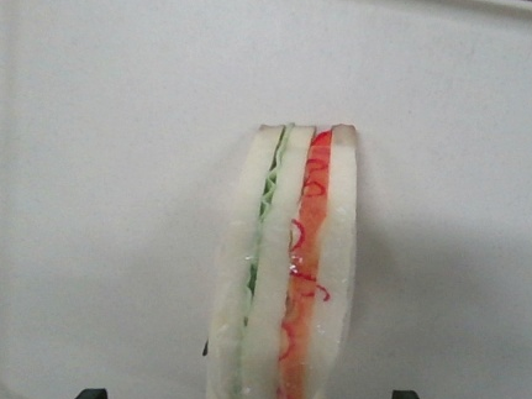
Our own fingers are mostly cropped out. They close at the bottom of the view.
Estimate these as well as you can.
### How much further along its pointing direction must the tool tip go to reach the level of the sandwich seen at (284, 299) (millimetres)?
10mm

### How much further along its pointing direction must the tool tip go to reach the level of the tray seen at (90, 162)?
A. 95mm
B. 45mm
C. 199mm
A.

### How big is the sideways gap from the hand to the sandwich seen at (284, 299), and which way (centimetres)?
Right: 1.0cm

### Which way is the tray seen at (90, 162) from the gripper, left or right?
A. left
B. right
A.

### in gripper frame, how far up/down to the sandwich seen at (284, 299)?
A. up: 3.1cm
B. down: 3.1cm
A.

